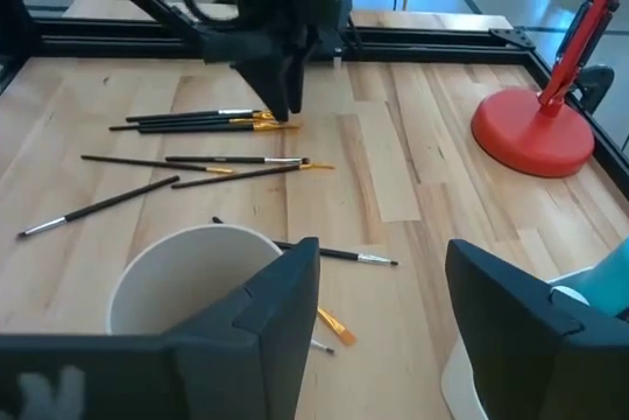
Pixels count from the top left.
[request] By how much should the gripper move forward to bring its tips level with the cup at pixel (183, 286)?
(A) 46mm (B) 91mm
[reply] B
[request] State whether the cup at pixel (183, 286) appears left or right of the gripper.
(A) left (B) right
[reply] A
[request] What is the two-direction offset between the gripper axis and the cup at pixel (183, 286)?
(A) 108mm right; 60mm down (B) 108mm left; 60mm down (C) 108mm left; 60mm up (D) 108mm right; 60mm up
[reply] B
